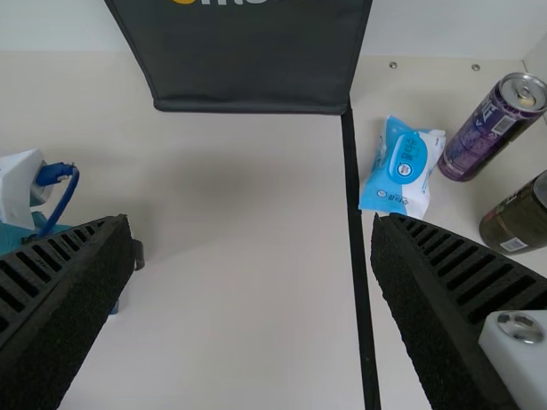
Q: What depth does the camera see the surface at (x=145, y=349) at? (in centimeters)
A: around 40.4 cm
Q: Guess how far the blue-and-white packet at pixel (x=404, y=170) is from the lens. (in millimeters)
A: around 441 mm
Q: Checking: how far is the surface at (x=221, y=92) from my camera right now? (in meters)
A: around 0.518 m
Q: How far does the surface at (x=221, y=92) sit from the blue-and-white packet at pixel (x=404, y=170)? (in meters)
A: around 0.284 m
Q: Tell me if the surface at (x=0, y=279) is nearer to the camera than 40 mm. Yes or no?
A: no
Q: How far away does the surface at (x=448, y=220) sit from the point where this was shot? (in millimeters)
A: around 474 mm
